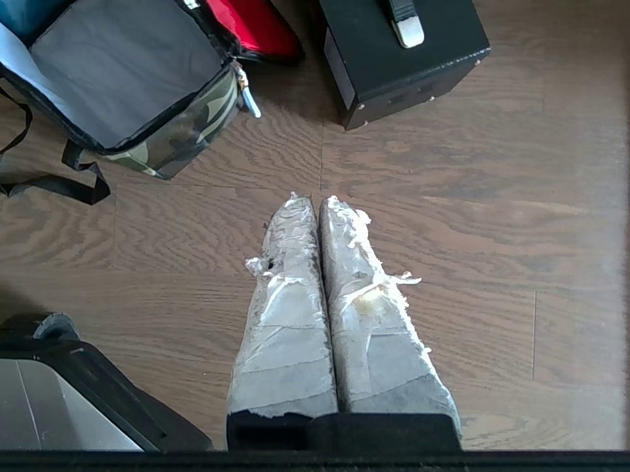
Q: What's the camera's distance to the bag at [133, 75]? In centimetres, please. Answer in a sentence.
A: Its depth is about 60.6 cm.
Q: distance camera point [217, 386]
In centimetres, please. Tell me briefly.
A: About 60.0 cm from the camera.
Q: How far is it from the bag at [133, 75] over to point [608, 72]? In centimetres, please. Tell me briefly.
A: 70.2 cm or so.
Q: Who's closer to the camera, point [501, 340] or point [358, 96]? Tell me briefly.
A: Looks like point [358, 96].
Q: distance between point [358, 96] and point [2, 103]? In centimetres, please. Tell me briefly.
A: Around 53.9 cm.
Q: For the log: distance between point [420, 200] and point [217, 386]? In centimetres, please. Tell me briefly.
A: roughly 40.1 cm
